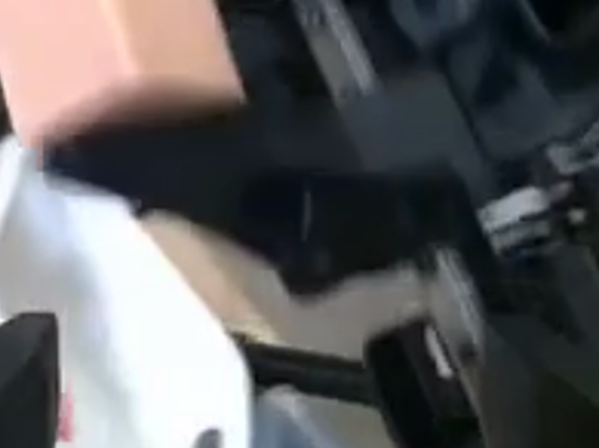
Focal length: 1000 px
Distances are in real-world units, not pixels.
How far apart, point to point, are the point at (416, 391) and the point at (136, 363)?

30.3 centimeters.

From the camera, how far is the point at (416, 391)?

26.5 centimeters.

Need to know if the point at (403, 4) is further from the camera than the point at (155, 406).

No.

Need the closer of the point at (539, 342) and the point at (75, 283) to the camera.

The point at (539, 342).

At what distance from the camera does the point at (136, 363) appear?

54.1 centimeters.

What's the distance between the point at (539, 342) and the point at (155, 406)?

46.5 centimeters.

